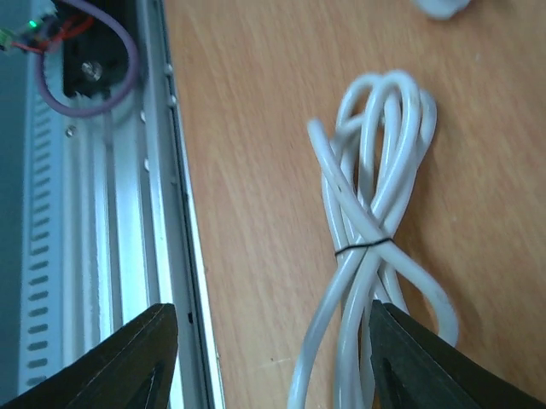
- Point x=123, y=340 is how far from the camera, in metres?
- 0.069 metres
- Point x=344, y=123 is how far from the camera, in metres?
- 0.176 metres
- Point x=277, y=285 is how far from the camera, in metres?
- 0.180 metres
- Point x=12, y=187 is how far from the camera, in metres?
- 0.279 metres
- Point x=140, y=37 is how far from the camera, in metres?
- 0.260 metres
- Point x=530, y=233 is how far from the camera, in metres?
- 0.144 metres
